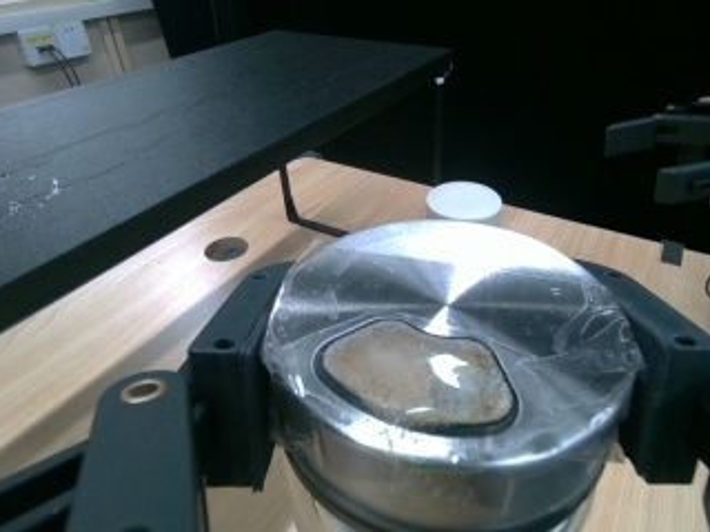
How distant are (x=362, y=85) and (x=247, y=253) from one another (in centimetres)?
28.6

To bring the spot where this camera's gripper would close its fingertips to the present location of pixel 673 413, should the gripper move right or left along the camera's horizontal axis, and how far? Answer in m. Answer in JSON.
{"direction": "right", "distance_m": 0.033}

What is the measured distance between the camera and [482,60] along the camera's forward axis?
38.87 inches

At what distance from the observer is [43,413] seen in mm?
394

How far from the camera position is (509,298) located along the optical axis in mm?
85

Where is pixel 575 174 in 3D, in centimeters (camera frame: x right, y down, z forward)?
(45.8, -19.1, 97.2)

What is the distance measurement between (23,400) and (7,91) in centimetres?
114.4

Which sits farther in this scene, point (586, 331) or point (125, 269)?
point (125, 269)

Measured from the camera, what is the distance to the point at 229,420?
75 mm

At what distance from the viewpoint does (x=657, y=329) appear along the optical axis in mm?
74

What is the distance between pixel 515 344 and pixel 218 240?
553 mm

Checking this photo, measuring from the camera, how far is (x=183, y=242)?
0.595 meters

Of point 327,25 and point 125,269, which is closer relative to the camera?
point 125,269

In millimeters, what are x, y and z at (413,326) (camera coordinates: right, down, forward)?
(10, 10, 81)

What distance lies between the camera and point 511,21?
3.041 ft

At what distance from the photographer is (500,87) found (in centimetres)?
98.5

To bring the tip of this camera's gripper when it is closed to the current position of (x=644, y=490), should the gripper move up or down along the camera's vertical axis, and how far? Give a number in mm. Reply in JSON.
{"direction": "down", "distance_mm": 143}

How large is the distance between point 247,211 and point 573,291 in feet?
1.964

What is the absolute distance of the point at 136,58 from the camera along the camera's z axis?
56.89 inches

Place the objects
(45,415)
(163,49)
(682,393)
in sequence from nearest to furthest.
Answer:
(682,393)
(45,415)
(163,49)

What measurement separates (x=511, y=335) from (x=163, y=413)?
0.054 meters

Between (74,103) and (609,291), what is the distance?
355 millimetres

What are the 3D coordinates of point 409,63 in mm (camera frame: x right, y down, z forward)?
(43, -159, 374)

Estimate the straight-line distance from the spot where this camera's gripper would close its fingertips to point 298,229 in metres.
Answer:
0.506

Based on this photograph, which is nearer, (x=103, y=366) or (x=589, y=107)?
(x=103, y=366)

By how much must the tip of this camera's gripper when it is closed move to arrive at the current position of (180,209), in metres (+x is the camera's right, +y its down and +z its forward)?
(-0.097, -0.034, 0.116)

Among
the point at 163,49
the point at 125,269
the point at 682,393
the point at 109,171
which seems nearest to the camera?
the point at 682,393
